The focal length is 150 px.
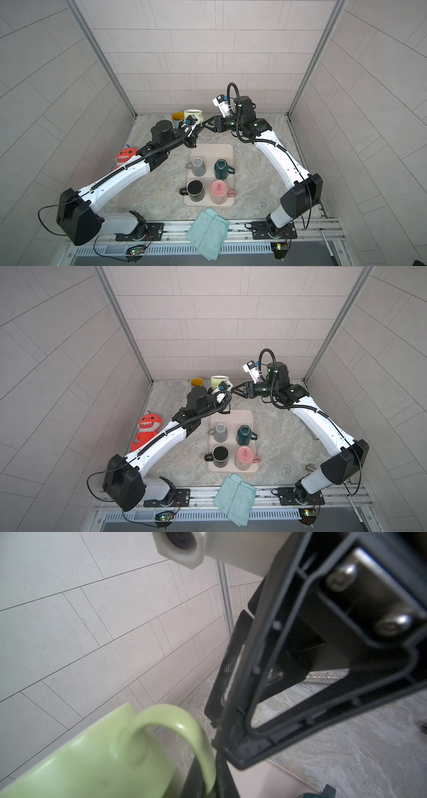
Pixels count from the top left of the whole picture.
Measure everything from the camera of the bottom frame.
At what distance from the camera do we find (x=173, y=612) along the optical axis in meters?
0.55

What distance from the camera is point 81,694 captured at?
395 mm

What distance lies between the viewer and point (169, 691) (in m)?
0.61

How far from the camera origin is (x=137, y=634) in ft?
1.55

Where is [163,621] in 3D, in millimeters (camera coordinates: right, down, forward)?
(-154, -172, 527)

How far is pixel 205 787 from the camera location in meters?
0.07

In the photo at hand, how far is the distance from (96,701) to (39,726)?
0.379 feet

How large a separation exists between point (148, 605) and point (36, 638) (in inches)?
10.79

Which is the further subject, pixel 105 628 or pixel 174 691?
pixel 174 691

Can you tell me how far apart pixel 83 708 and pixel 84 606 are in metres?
0.25

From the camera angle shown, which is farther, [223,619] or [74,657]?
[223,619]

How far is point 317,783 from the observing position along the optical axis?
323mm

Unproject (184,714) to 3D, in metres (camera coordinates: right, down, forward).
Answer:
(-0.011, 0.018, 0.072)

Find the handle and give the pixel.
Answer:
(184, 723)

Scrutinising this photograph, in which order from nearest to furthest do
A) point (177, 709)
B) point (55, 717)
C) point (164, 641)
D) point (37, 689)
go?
point (177, 709), point (37, 689), point (55, 717), point (164, 641)

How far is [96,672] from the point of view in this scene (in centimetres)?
41.0

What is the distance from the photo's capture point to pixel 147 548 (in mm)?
441

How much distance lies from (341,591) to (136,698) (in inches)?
21.69
